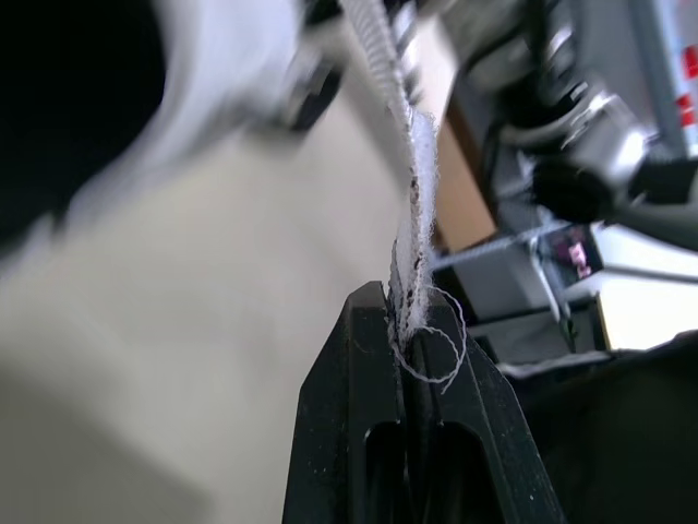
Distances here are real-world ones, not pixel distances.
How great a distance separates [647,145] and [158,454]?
1.177ft

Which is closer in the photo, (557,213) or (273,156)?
(273,156)

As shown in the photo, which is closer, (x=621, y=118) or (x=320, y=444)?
(x=320, y=444)

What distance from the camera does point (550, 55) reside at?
0.242 m

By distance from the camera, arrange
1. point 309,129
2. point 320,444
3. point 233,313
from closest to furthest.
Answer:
1. point 320,444
2. point 233,313
3. point 309,129

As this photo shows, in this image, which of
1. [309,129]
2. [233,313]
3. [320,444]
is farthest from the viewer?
[309,129]

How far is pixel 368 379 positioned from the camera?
0.207 feet

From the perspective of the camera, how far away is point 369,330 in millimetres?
71

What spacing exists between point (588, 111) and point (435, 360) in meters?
0.285

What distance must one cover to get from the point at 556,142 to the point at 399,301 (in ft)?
0.883

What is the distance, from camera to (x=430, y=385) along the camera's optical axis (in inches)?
2.51

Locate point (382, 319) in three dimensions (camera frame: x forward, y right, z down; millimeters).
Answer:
(73, 5, 9)

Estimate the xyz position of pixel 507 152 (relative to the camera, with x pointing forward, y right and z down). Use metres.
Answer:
(0.311, 0.111, -0.080)

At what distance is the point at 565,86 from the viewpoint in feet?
0.866

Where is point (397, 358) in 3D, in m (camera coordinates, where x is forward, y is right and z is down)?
(0.068, 0.007, 0.015)

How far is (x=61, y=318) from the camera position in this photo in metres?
0.112

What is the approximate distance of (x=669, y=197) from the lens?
11.35 inches

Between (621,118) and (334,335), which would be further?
(621,118)

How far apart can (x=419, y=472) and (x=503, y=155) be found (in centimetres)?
29.5

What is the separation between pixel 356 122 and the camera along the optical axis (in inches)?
11.95

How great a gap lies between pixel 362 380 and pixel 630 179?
12.42 inches

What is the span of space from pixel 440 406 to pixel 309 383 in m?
0.020

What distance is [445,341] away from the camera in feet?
0.228
